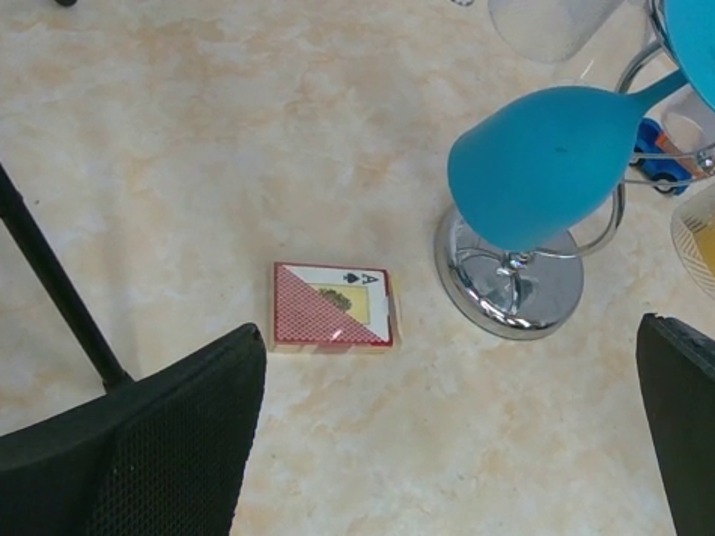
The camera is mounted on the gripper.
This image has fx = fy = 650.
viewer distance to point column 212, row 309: 20 in
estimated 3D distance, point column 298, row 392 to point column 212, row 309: 3 in
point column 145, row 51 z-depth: 23 in
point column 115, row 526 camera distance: 3 in
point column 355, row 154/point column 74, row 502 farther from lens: point column 355, row 154
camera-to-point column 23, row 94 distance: 21 in
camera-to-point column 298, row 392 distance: 19 in
